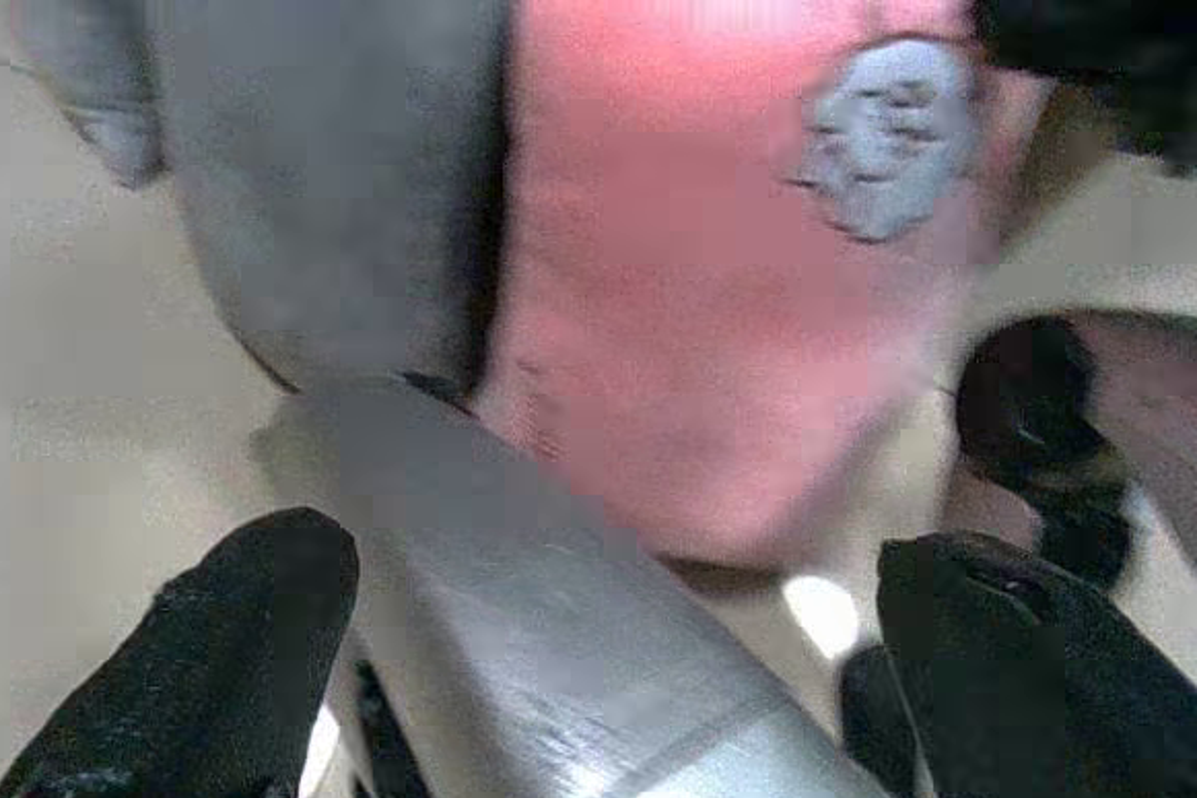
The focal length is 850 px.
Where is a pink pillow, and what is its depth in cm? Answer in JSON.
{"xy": [759, 184], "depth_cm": 38.2}
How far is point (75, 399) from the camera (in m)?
0.62
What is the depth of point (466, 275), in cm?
50.8
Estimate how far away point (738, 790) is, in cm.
14.3
